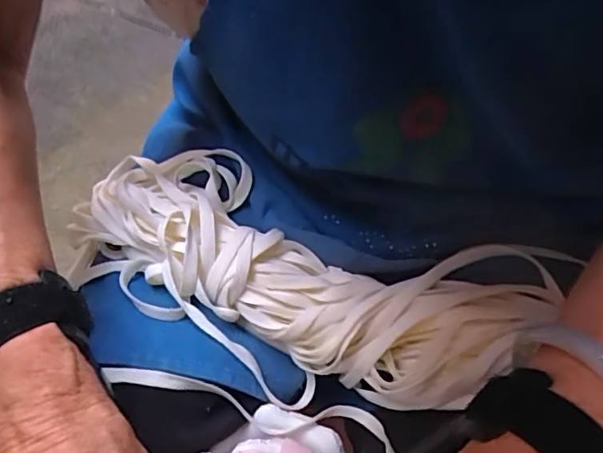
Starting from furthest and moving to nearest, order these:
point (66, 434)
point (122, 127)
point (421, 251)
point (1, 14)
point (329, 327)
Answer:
point (122, 127)
point (421, 251)
point (329, 327)
point (1, 14)
point (66, 434)

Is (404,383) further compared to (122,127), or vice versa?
(122,127)

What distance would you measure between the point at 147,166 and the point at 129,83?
0.86 meters

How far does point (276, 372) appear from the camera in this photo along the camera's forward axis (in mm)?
337

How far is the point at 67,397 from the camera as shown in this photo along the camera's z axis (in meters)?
0.20

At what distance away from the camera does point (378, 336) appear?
0.32 m

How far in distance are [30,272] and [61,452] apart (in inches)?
3.00

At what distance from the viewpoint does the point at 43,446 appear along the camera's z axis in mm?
194

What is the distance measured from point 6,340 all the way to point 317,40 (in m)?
0.19

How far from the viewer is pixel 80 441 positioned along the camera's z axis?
0.648 ft

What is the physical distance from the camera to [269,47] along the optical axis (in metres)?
0.27

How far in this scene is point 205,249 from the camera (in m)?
0.32

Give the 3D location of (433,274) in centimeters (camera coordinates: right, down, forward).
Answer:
(8.1, 2.9, 33.5)

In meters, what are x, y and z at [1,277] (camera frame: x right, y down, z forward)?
(-0.123, 0.021, 0.216)

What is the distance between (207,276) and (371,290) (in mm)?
99

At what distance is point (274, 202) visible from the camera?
0.36 metres

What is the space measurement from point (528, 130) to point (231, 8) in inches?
6.26

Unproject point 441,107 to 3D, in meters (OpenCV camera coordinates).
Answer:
(0.072, -0.061, 0.281)

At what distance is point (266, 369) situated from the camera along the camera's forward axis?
1.094 feet

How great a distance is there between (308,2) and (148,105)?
3.139ft

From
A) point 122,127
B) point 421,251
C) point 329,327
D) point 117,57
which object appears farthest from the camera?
point 117,57

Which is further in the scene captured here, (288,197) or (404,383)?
(288,197)
